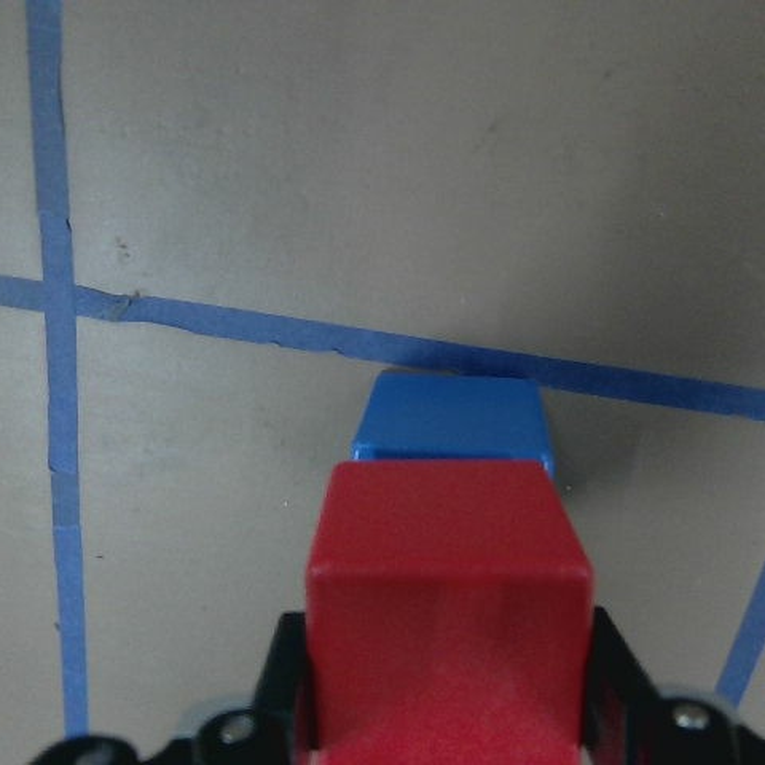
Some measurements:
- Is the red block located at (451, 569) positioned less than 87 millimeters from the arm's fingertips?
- yes
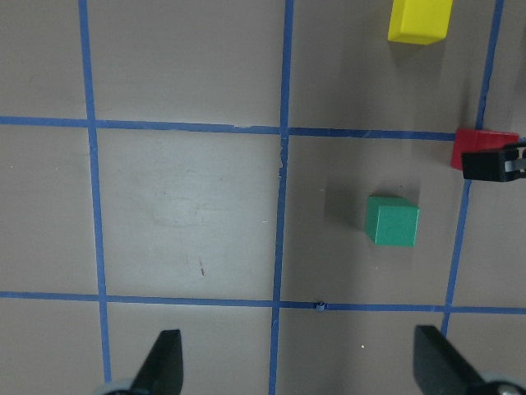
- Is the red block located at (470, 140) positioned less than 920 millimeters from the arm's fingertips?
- yes
